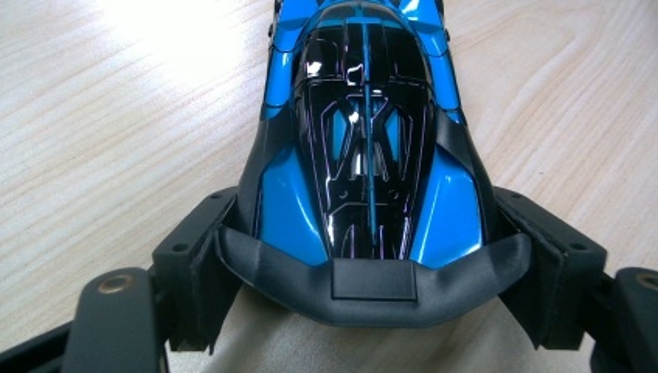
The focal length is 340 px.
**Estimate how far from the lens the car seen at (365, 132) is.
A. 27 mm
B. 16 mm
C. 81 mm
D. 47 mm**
C. 81 mm

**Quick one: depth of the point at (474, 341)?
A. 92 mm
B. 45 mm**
A. 92 mm

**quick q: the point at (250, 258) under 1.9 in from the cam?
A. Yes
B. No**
B. No

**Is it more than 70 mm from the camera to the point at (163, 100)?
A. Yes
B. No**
A. Yes

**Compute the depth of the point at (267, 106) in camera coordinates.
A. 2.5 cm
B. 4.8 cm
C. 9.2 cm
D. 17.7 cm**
C. 9.2 cm

